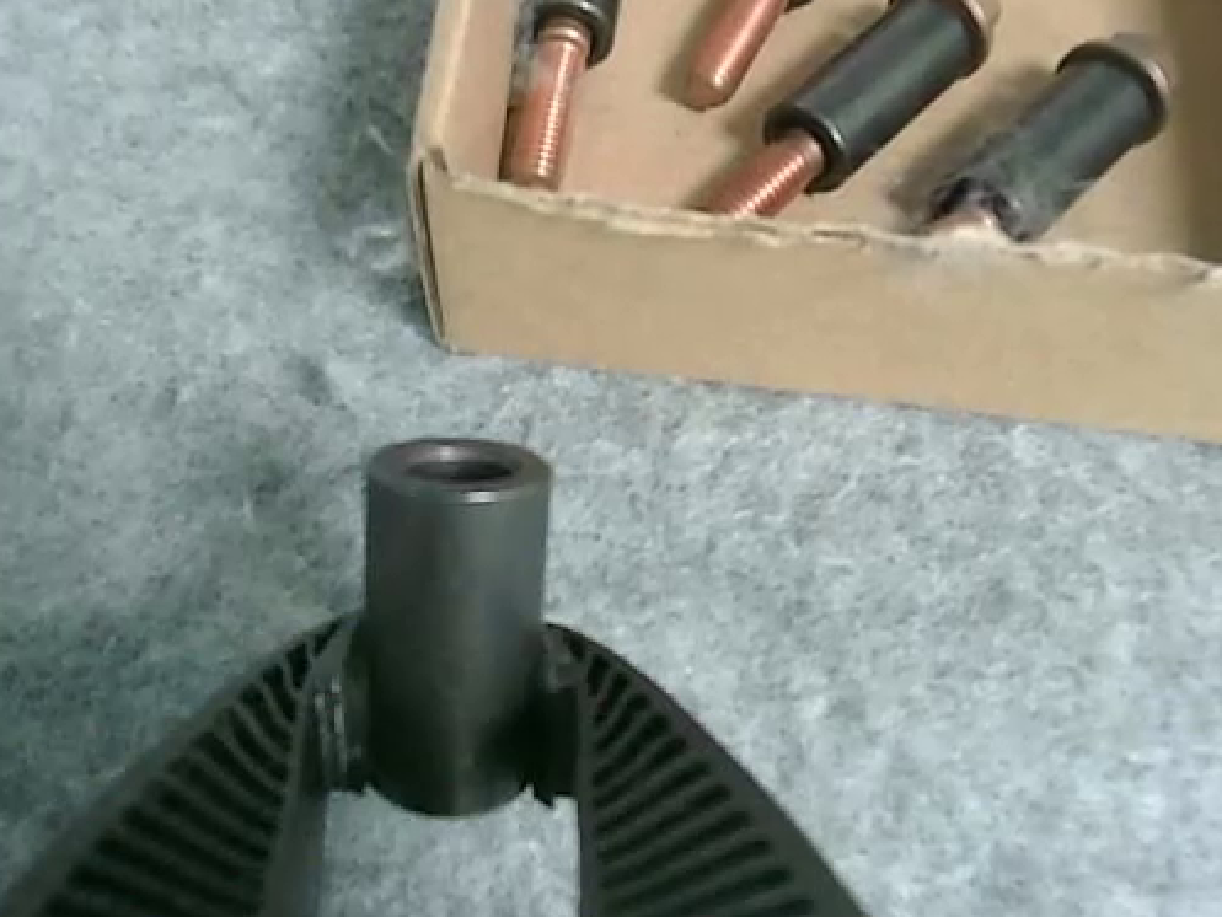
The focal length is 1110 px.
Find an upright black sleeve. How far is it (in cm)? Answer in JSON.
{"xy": [456, 610], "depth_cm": 10.5}
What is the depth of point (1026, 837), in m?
0.15
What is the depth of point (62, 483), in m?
0.17
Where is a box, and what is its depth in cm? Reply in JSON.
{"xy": [800, 303], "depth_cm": 15.2}
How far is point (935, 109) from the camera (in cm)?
20.2
